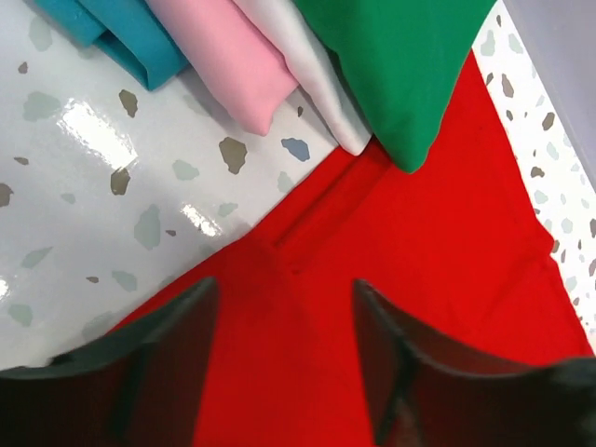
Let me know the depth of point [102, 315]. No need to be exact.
0.17m

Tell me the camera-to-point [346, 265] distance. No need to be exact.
0.23m

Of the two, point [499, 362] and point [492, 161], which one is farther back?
Point [492, 161]

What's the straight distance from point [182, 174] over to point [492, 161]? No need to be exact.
0.23m

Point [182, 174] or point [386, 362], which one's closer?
Point [386, 362]

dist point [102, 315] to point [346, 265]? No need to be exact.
0.14m

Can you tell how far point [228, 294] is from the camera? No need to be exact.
0.20m

